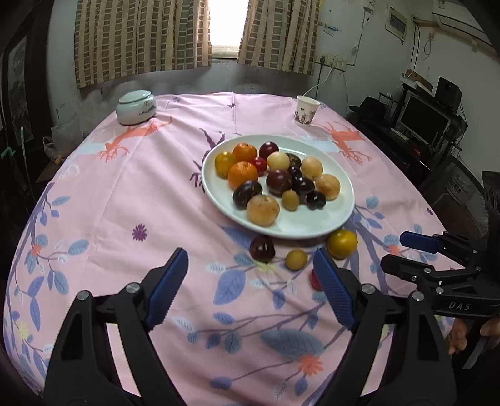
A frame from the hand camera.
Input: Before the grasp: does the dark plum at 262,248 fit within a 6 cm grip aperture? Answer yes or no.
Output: yes
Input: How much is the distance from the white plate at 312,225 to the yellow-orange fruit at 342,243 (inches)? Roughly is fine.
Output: about 2 in
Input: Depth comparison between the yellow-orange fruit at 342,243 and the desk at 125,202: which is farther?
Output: the desk
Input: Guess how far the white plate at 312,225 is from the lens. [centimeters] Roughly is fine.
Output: about 27 cm
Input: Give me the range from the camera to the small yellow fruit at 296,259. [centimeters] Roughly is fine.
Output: about 21 cm
